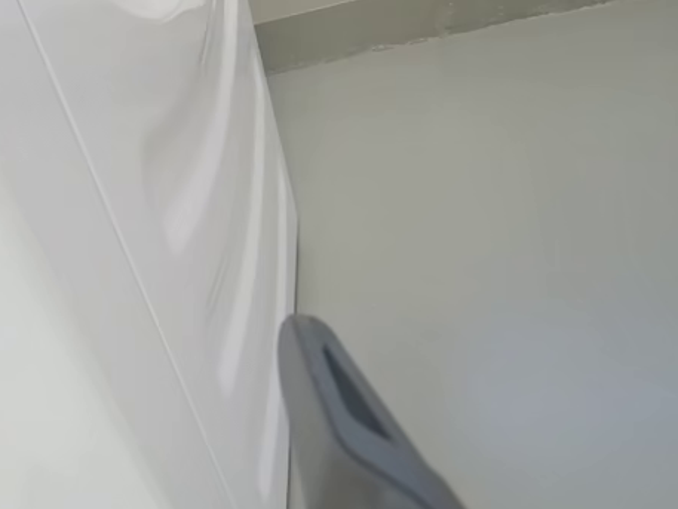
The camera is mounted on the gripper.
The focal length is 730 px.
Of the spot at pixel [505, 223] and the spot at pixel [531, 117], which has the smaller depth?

The spot at pixel [505, 223] is the nearer one.

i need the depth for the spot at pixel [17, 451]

Its depth is about 22.6 centimetres.

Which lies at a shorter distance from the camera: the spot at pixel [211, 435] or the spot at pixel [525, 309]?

The spot at pixel [211, 435] sits closer.

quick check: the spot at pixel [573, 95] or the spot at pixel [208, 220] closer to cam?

The spot at pixel [208, 220], by the look of it.

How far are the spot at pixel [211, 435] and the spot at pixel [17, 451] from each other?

Roughly 9.6 centimetres in a straight line.

